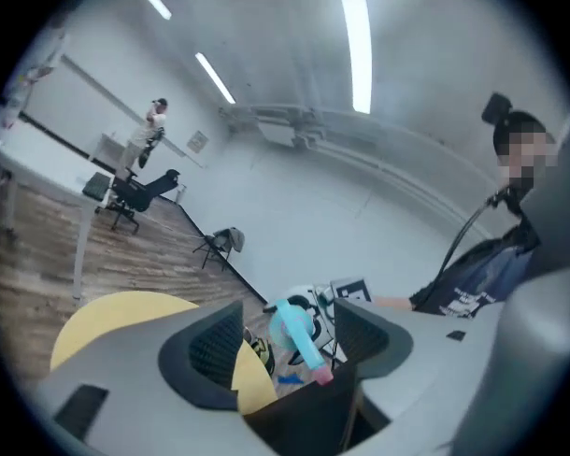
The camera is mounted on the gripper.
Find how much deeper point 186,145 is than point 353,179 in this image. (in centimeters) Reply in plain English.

Relative to the camera, point 186,145 is deeper than point 353,179 by 88 centimetres.

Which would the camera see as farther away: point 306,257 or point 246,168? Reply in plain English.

In terms of distance to the camera, between point 306,257 and point 246,168 the larger belongs to point 246,168.

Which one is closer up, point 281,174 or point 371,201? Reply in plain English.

Measured from the camera, the closer of point 281,174 and point 371,201 is point 371,201.

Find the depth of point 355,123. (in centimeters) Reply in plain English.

The photo places point 355,123 at a depth of 228 centimetres.

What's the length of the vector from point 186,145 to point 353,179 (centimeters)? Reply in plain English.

The 3D distance between point 186,145 and point 353,179 comes to 486 centimetres.

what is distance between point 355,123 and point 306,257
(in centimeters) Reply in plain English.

Taking depth into account, point 355,123 and point 306,257 are 286 centimetres apart.

